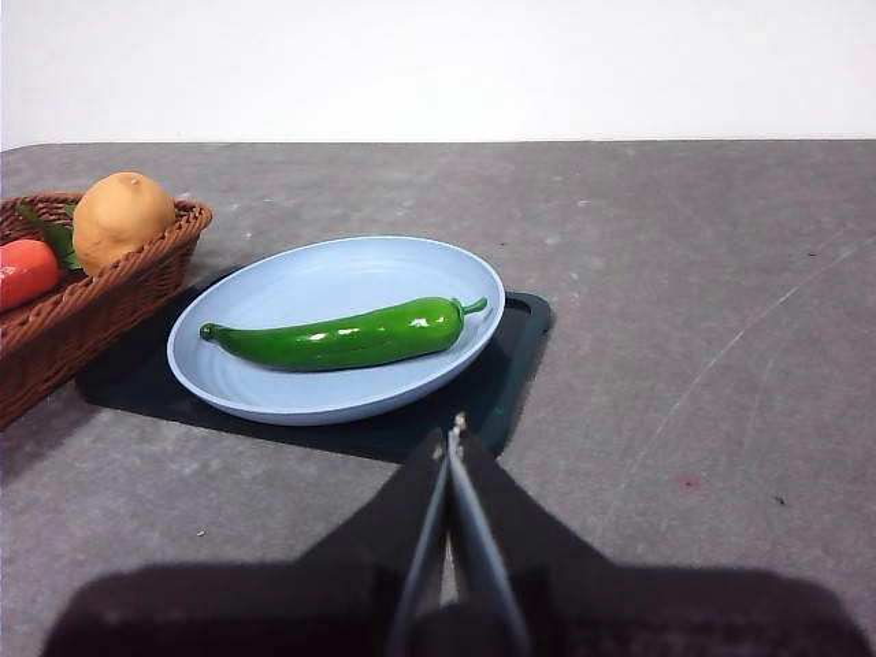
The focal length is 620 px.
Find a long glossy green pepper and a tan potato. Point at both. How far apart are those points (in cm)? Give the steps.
Long glossy green pepper: at (344, 336), depth ~ 34.3 cm
Tan potato: at (122, 216), depth ~ 39.4 cm
Gap across the image ~ 16.7 cm
Depth gap = 39.4 - 34.3 = 5.1 cm
Straight-line distance = sqrt(gap across the image**2 + depth gap**2) = sqrt(16.7**2 + 5.1**2) = 17.5 cm
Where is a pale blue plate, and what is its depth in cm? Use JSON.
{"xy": [315, 282], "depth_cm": 43.9}
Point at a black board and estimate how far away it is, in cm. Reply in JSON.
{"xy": [515, 368], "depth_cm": 34.8}
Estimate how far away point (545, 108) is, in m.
0.707
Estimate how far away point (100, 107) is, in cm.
84.3
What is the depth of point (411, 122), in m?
0.752
